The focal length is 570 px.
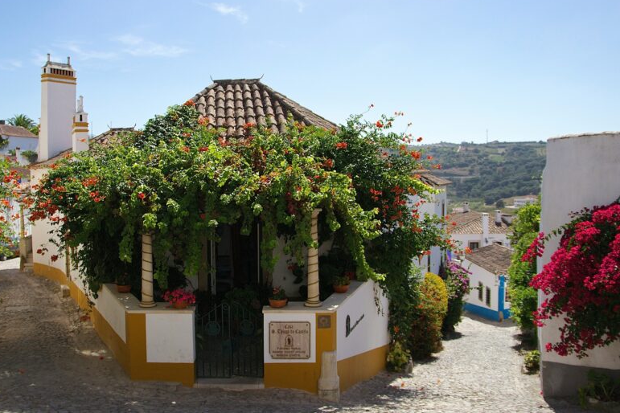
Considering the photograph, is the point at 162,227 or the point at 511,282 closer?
the point at 162,227

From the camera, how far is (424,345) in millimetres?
14586

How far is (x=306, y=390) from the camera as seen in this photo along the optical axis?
9.26 metres

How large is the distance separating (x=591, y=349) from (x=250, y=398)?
547 cm

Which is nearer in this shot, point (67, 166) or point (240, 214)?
point (240, 214)

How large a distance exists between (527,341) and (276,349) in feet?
35.1

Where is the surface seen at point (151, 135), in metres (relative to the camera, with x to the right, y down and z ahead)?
(-3.30, -1.48, 11.61)

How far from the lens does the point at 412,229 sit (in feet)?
36.8

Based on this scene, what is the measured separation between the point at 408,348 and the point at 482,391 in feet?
10.6

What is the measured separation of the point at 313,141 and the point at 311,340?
11.7ft

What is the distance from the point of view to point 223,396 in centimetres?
893

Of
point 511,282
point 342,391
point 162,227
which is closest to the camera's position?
point 162,227

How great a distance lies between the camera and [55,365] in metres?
9.90

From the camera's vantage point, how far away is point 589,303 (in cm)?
895

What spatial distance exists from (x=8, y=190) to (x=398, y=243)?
7.26 m

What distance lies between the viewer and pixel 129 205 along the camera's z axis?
27.8 feet

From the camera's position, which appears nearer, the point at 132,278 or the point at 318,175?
the point at 318,175

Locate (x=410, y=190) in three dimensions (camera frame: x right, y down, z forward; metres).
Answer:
(1.91, -0.32, 10.97)

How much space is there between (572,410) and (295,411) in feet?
15.1

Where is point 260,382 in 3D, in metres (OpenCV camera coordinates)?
(-0.81, 2.87, 9.29)

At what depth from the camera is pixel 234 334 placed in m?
11.0

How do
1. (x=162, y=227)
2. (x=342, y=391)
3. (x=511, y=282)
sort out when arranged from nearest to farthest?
1. (x=162, y=227)
2. (x=342, y=391)
3. (x=511, y=282)

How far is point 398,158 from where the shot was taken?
36.8 ft
